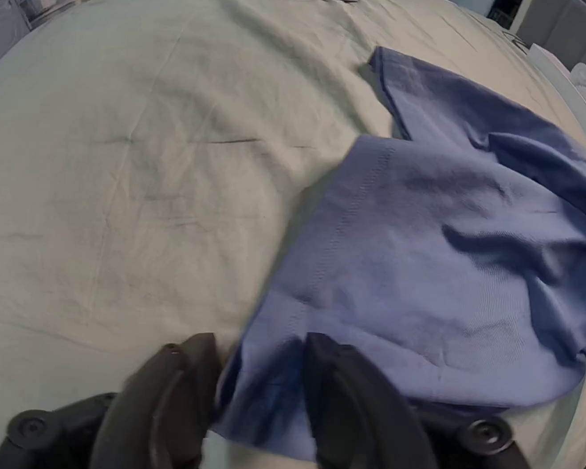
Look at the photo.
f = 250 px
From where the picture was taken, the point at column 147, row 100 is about 0.159 metres away.
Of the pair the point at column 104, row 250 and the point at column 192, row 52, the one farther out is the point at column 192, row 52.
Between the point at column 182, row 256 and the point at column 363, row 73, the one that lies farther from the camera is the point at column 363, row 73.
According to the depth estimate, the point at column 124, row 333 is 0.099 metres from the camera.
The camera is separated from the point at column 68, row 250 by 0.109 metres.
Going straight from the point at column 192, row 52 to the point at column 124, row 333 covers 0.245 metres.
